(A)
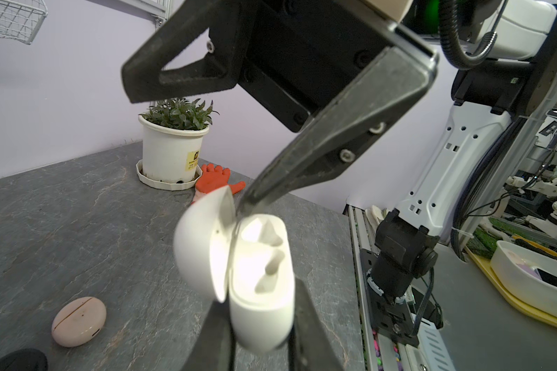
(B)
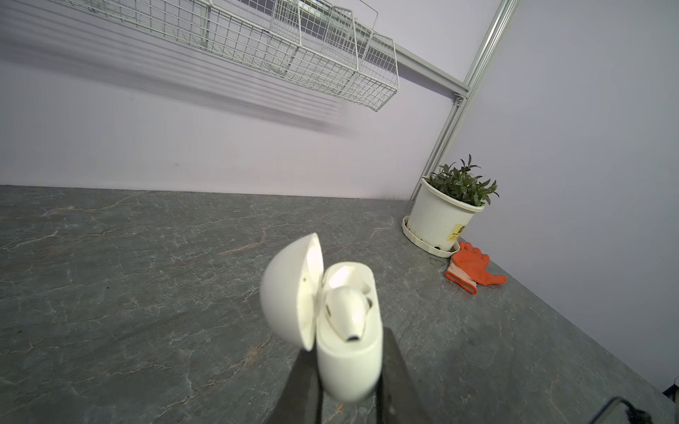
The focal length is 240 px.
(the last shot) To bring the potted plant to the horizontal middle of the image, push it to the left.
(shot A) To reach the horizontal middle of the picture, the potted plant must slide right.
